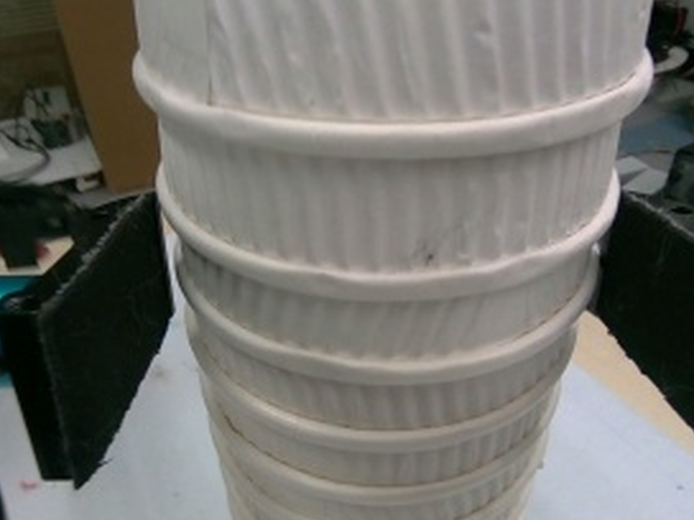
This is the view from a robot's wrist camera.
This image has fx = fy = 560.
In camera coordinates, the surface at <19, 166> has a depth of 1888 millimeters.
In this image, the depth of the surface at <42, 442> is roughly 74 millimeters.
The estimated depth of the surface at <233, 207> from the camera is 76 millimeters.
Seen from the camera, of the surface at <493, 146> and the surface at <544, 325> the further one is the surface at <544, 325>.
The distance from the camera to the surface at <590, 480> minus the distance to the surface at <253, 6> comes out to 273 millimeters.
